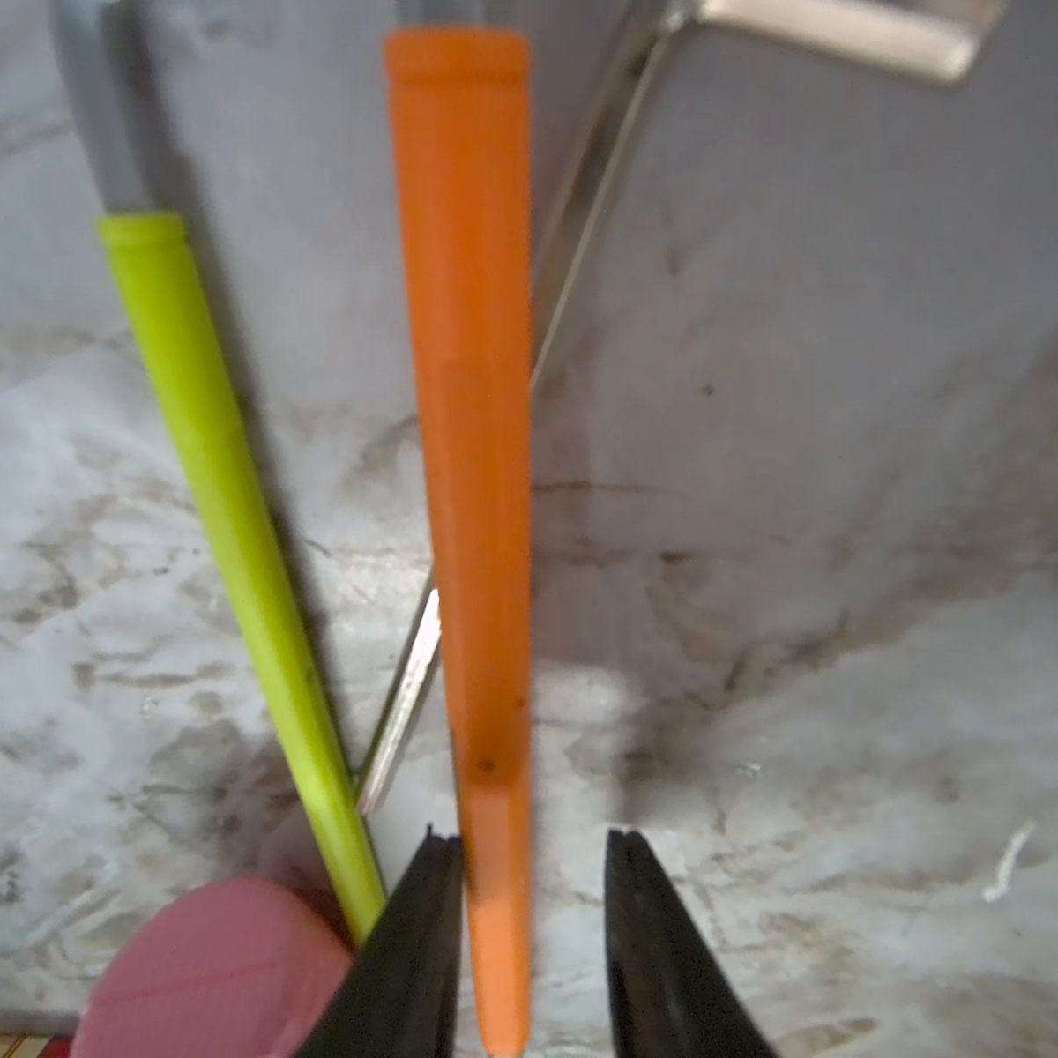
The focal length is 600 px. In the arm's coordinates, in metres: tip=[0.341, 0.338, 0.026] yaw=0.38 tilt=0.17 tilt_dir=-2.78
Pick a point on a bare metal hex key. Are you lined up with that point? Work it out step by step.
Bare metal hex key: at (408, 705)
Where the gripper would land: (541, 865)
Offset right in the picture: about -0.022 m
Offset up in the picture: about 0.022 m
Picture right, in the arm's axes = (cos(yaw), sin(yaw)) = (cos(0.38), sin(0.38)) = (0.929, 0.371)
Picture up, in the arm's axes = (-sin(yaw), cos(yaw)) = (-0.371, 0.929)
Move = offset right * picture right + offset up * picture up = -0.022 * (0.929, 0.371) + 0.022 * (-0.371, 0.929) = (-0.029, 0.012) m
New position = tip + move = (0.341, 0.338) + (-0.029, 0.012) = (0.312, 0.350) m
Length of the move = sqrt((-0.029)^2 + 0.012^2) = 0.031 m
Lined up (within 0.02 m)? 0.031 >= 0.02, so no
